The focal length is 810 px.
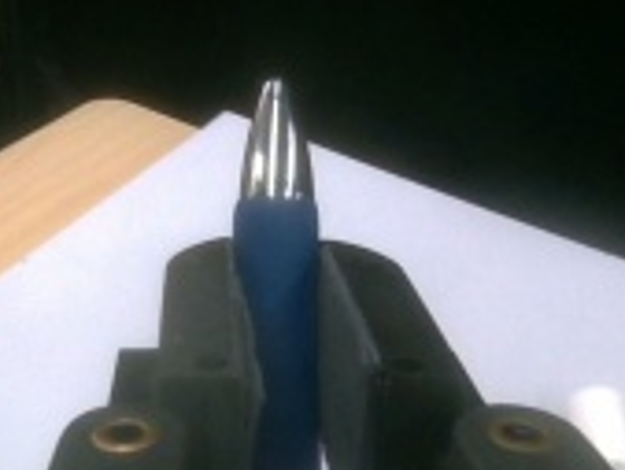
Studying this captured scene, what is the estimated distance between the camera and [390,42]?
35.81 inches

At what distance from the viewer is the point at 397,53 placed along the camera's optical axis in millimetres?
908

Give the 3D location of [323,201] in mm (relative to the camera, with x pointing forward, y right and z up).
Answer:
(473, 5, 19)

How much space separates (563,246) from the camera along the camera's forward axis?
47.6 cm

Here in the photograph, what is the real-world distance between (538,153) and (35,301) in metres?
0.616

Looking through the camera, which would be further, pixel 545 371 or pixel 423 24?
pixel 423 24

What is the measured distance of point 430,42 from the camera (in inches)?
34.57

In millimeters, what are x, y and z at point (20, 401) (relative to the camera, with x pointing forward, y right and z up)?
(315, -120, -68)

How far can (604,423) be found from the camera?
13.24 inches

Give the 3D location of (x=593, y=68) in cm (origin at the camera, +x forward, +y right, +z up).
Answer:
(79.3, 25.6, 15.4)

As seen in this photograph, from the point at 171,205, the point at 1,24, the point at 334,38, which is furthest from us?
the point at 1,24

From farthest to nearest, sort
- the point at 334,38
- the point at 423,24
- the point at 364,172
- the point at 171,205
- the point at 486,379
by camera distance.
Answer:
the point at 334,38 > the point at 423,24 > the point at 364,172 > the point at 171,205 > the point at 486,379

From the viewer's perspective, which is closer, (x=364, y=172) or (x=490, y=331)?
(x=490, y=331)

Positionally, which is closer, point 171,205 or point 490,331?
point 490,331

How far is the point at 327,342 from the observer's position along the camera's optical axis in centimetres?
9.2

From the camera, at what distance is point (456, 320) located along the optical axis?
0.407 m

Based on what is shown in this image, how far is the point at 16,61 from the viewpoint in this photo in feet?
4.470

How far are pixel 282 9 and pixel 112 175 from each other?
54.9cm

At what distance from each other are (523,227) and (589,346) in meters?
0.096

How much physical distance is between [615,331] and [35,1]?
1166mm

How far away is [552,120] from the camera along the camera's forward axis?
32.85 inches

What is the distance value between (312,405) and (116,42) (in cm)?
120.8

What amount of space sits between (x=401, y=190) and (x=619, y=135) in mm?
391
